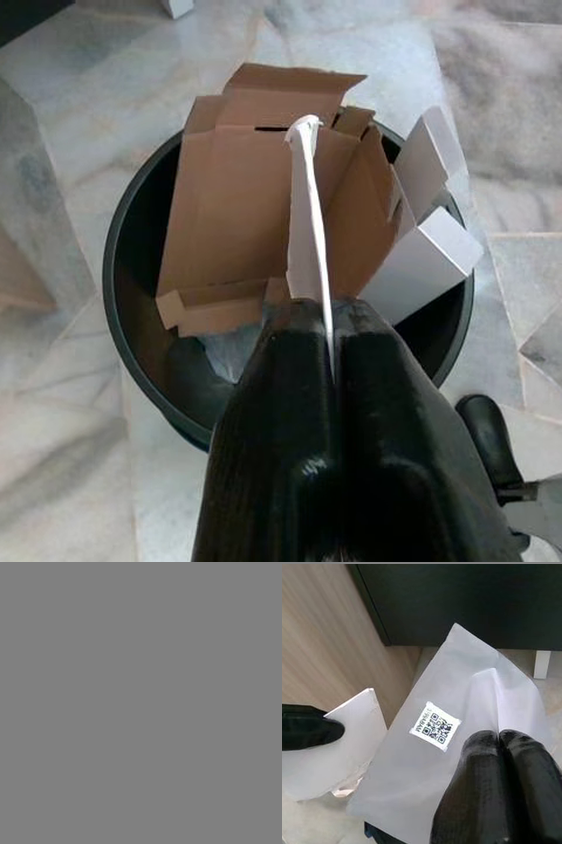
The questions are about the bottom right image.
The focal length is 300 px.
Looking at the QR label at (435, 726), how wide is it? Tell me briefly.
In reality, the QR label at (435, 726) is 1.5 cm wide.
